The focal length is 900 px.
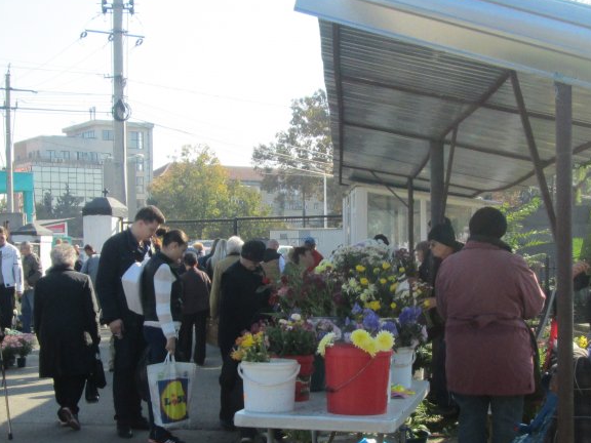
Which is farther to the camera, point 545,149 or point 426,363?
point 545,149

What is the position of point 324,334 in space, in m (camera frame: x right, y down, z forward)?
(0.14, 0.55, 4.36)

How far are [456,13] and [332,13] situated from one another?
0.54m

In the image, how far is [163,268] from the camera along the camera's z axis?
24.2ft

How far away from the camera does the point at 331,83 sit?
6.70 metres

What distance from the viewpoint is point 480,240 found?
199 inches

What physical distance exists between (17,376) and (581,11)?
10228mm

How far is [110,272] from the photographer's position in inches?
304

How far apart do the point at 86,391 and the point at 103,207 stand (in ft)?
34.9

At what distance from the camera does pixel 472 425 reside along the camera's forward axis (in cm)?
508

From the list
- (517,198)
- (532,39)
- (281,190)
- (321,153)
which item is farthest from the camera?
(281,190)

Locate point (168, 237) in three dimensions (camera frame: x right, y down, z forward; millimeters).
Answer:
(-1062, 137, 7581)

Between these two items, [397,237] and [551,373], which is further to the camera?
[397,237]

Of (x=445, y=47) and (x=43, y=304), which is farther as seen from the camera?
(x=43, y=304)

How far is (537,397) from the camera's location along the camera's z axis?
637 cm

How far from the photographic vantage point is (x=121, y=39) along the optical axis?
86.9 ft

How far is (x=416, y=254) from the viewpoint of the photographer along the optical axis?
9792 mm

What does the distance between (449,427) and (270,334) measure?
403 centimetres

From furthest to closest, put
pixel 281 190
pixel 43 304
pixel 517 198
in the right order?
pixel 281 190
pixel 517 198
pixel 43 304

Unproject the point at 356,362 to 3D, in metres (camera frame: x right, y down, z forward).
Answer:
(0.28, 0.64, 4.03)

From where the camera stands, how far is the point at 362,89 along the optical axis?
22.7 ft

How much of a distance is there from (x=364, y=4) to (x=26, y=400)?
7.65 m

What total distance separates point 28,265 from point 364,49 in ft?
39.5
